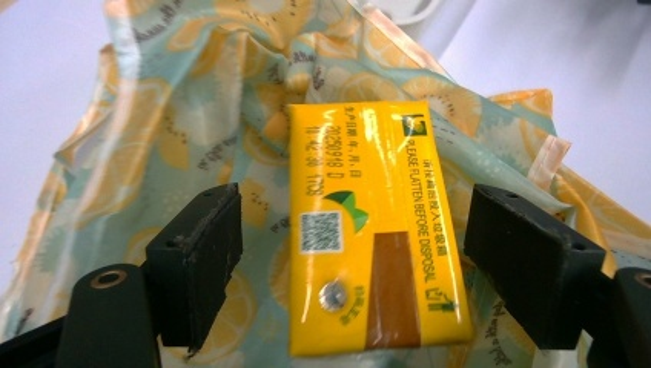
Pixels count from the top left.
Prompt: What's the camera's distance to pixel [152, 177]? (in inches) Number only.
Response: 4.6

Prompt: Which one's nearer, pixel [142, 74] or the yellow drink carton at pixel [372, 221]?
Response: yellow drink carton at pixel [372, 221]

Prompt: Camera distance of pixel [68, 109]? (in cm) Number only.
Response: 21.8

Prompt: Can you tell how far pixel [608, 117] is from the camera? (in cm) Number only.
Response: 21.7

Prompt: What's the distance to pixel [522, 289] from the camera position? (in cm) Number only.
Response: 7.8

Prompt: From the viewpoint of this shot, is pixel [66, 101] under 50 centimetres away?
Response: yes

